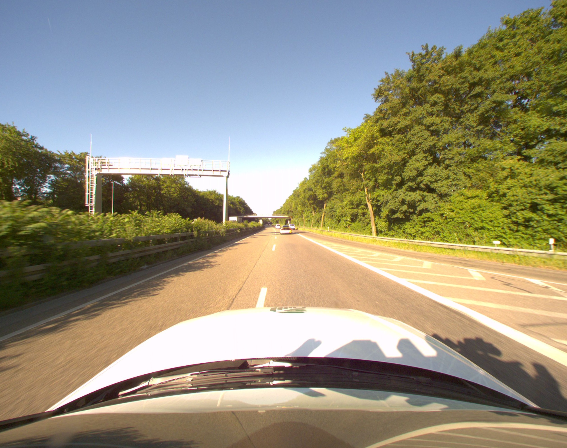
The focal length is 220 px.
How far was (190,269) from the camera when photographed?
7.68 m

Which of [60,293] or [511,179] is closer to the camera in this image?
[60,293]

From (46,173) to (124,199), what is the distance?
13025 mm

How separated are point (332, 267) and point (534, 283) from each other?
16.6ft

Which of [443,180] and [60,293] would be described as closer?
[60,293]

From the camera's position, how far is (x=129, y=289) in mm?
5353

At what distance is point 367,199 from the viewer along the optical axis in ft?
79.2

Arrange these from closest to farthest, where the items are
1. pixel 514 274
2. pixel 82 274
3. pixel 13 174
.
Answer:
pixel 82 274 → pixel 514 274 → pixel 13 174

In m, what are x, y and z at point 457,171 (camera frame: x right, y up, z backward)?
(12.45, 3.74, -15.58)

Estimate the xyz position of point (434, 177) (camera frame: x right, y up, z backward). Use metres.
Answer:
(11.34, 3.40, -16.27)

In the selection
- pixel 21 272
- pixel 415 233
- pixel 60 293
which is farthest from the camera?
pixel 415 233

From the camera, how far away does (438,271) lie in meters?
6.92

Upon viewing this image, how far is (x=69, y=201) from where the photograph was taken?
43009 mm

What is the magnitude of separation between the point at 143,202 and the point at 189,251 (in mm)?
53722

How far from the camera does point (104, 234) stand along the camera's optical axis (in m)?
7.40

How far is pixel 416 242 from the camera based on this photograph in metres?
15.3

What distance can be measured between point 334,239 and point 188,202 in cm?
5363

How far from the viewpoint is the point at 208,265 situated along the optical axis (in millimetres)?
8458

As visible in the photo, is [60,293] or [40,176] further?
[40,176]

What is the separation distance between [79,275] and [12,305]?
145cm

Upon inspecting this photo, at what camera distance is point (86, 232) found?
242 inches

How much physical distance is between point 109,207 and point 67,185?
8.00 meters

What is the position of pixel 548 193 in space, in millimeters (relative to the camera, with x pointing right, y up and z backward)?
(12462, 1394, -10168)
